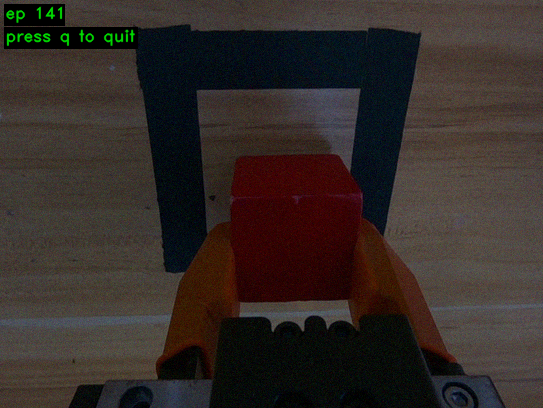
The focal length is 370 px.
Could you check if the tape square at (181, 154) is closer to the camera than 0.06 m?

no

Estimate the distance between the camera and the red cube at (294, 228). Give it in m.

0.110

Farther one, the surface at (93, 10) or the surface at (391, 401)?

surface at (93, 10)

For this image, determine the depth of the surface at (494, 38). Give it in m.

0.135

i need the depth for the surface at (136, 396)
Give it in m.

0.075

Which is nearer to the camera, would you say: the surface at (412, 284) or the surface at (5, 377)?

surface at (412, 284)

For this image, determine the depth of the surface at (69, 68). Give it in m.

0.130

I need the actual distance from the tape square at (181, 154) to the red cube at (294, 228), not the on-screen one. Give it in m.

0.063

